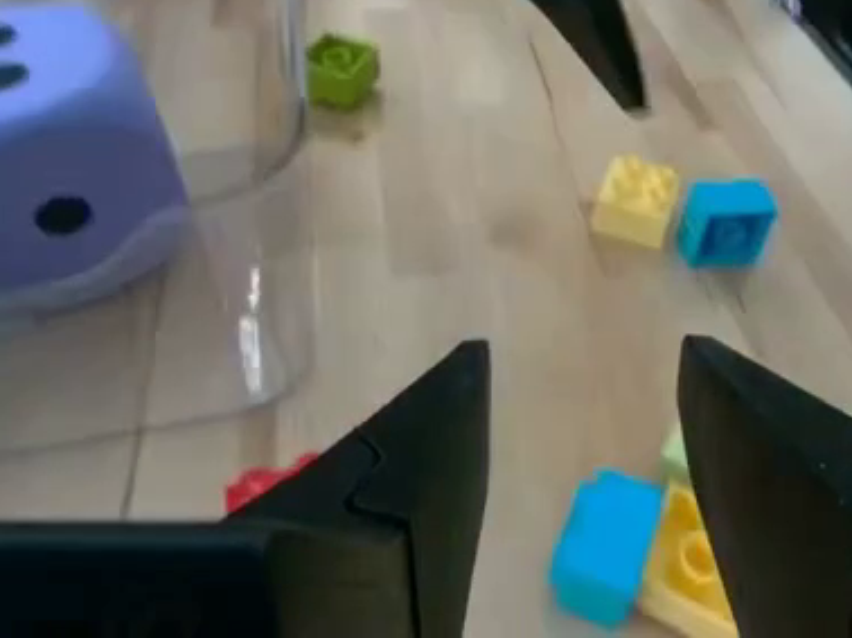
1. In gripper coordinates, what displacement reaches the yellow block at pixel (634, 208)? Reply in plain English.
Using the gripper's own axes, the move from the fingertips to the yellow block at pixel (634, 208) is 3.7 centimetres right, 3.8 centimetres down and 20.0 centimetres forward.
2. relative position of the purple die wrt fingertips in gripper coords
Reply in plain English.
The purple die is 16.9 centimetres left, 1.1 centimetres up and 12.5 centimetres forward.
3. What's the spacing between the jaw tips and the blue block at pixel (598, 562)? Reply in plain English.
10.9 centimetres in a straight line.
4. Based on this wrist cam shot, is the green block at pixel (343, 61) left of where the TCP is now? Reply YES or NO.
YES.
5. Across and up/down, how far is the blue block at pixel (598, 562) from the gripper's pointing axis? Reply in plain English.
In the tool frame, pointing the fingers straight at the blue block at pixel (598, 562) calls for a shift of 1.0 centimetres right and 9.2 centimetres down.
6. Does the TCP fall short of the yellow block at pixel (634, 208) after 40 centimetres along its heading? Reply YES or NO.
NO.
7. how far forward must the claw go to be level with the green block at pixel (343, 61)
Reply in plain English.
27.7 centimetres forward.
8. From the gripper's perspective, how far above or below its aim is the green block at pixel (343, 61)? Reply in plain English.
That's 1.4 centimetres up, gripper frame.
